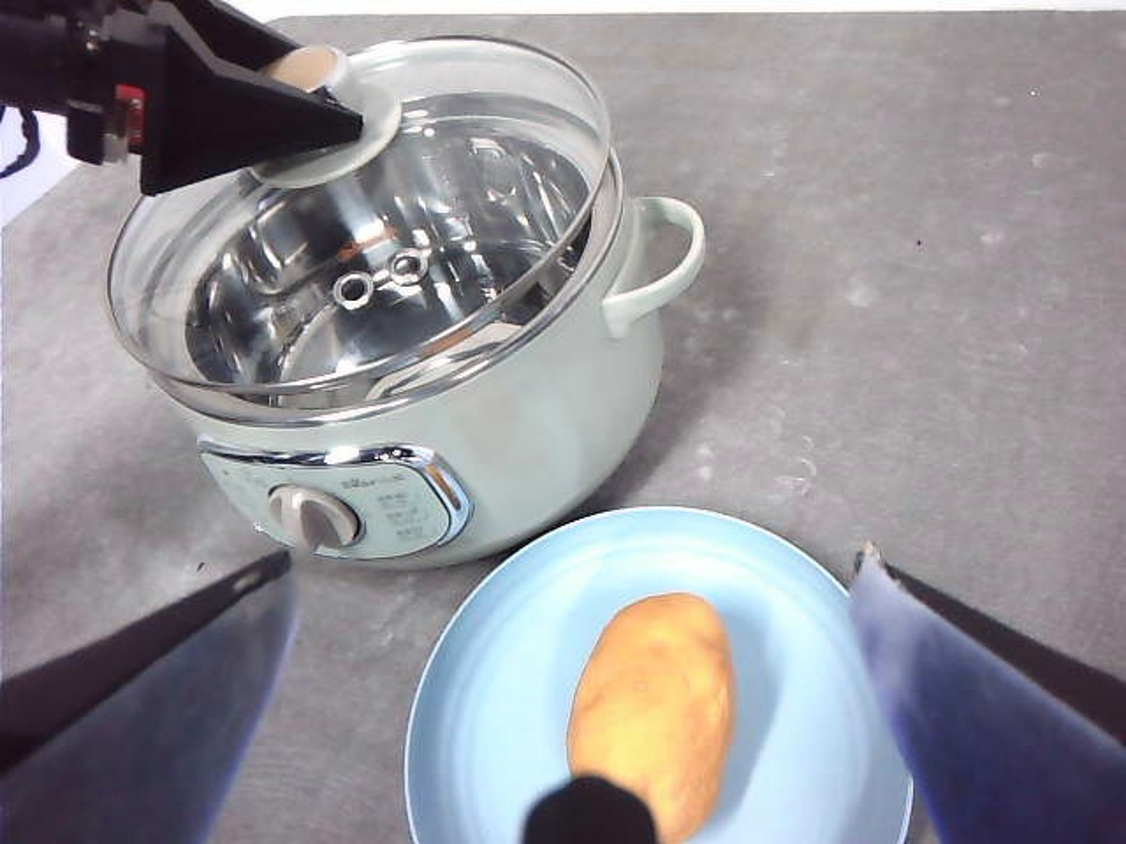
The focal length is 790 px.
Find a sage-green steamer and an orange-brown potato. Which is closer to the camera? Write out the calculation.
Sage-green steamer: at (530, 396), depth ≈ 32.8 cm
Orange-brown potato: at (651, 705), depth ≈ 28.5 cm
Comparison: 28.5 < 32.8
Closer: orange-brown potato
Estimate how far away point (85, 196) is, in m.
0.75
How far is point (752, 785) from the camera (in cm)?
31.5
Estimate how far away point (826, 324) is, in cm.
46.1
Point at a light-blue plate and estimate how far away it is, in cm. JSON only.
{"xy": [512, 705], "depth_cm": 35.4}
